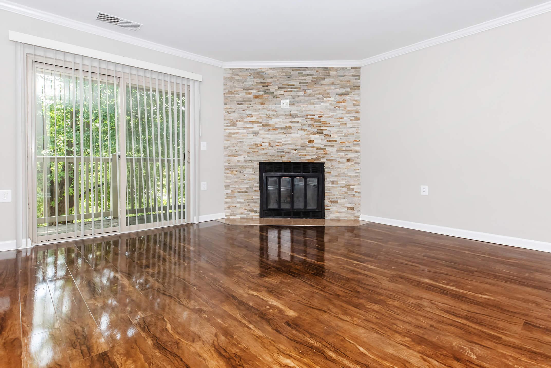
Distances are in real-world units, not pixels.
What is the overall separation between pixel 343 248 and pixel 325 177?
1739 mm

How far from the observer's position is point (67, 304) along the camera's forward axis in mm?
1923

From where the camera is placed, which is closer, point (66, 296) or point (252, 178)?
point (66, 296)

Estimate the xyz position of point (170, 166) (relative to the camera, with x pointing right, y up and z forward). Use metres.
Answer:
(-1.38, 0.24, 4.28)

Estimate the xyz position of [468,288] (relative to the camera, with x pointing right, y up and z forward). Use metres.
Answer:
(1.31, -0.71, 2.14)

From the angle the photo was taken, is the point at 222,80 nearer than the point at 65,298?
No

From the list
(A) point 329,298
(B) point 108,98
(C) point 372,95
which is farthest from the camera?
(C) point 372,95

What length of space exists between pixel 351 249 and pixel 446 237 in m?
1.30

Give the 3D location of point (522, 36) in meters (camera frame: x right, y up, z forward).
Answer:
(2.47, 1.47, 3.14)

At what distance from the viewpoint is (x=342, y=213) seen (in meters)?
4.76

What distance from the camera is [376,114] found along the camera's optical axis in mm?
4511

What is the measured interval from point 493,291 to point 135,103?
403 cm

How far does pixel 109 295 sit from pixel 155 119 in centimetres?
261

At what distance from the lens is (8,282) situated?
7.60ft

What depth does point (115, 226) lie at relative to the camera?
386cm

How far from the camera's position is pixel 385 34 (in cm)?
373

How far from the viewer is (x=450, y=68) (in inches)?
146

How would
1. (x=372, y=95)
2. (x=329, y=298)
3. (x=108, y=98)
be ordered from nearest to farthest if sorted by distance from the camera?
(x=329, y=298), (x=108, y=98), (x=372, y=95)

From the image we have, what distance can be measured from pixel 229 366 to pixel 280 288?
0.86 meters

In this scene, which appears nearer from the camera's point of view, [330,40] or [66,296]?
[66,296]

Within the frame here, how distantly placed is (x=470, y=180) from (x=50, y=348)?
391 cm

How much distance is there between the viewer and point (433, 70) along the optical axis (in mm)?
3867

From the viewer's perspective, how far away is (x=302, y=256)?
294 cm
